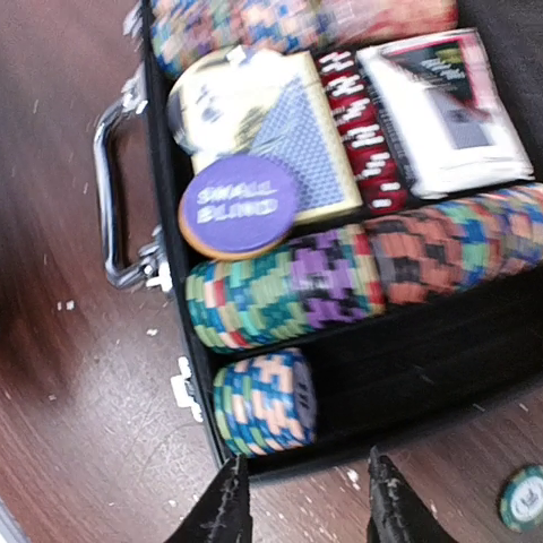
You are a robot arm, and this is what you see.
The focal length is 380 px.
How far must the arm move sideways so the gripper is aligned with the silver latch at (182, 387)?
2.0 inches to the left, roughly.
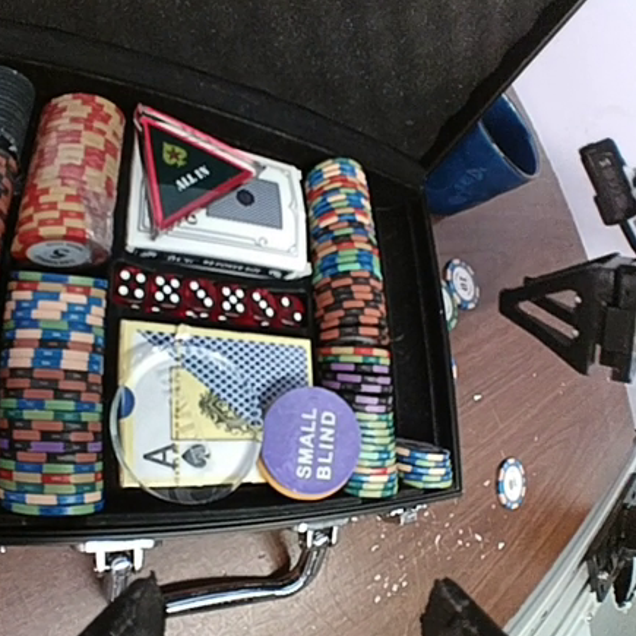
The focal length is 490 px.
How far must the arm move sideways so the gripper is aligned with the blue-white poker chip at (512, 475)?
6.8 inches to the right, roughly.
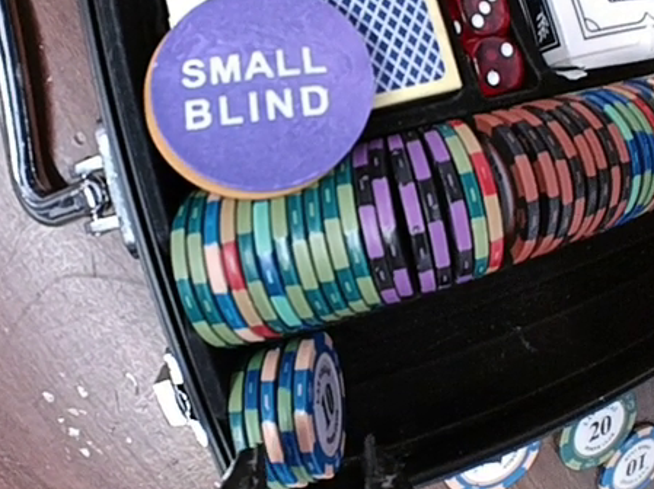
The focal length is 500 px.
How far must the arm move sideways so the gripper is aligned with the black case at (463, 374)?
1.8 inches to the right, roughly.
